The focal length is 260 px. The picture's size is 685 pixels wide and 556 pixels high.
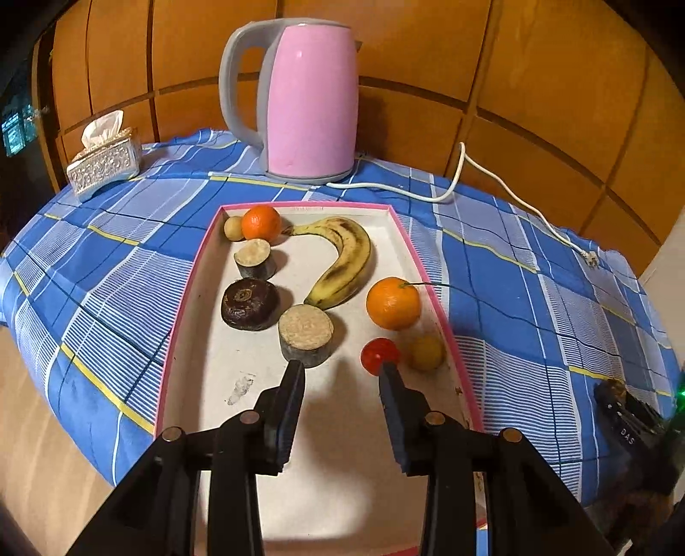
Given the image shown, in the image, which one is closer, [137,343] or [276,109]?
[137,343]

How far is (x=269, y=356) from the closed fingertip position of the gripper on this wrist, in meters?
0.067

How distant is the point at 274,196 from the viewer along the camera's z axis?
12.16 inches

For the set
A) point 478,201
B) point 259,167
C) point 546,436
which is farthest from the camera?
point 478,201

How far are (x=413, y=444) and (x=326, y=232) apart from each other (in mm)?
219

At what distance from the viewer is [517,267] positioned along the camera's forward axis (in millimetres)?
297

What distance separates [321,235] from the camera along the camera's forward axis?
26.4 centimetres

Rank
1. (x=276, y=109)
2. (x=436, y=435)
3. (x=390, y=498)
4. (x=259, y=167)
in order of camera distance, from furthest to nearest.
(x=259, y=167) → (x=276, y=109) → (x=390, y=498) → (x=436, y=435)

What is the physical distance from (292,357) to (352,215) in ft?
0.562

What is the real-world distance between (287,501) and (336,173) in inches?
14.44

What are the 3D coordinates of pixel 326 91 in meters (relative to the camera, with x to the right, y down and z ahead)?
(-0.016, -0.250, 0.247)

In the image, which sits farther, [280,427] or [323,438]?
[323,438]

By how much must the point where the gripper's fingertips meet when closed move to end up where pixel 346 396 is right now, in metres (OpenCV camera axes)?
(0.004, 0.030, 0.034)

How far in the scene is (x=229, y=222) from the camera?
0.237 meters

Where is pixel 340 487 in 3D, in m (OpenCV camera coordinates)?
(0.000, 0.111, 0.125)

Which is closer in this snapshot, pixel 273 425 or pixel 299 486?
pixel 273 425

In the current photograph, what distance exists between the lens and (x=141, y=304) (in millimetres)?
188

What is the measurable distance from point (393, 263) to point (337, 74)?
24.5cm

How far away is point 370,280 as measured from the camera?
0.767ft

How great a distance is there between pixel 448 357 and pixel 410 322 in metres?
0.038

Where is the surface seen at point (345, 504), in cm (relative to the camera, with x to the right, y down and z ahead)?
(0.3, 12.0, 11.8)

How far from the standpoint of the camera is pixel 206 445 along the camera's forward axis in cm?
6.1

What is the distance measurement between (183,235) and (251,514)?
29.8 cm

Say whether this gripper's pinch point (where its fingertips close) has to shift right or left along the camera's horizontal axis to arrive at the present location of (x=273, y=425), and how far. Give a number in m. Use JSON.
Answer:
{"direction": "left", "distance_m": 0.019}

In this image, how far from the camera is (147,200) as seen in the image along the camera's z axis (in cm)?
30.9

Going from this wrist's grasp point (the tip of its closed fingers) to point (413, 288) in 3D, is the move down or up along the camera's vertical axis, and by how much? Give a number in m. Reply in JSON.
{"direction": "up", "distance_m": 0.041}

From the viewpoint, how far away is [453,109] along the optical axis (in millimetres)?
357
